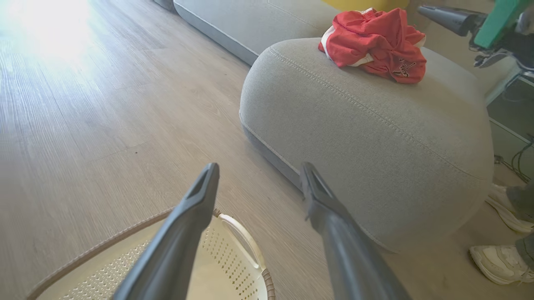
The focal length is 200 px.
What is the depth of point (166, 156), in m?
0.594
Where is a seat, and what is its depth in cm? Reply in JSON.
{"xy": [354, 146], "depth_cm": 39.9}
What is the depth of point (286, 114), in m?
0.480
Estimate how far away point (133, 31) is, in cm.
110.4
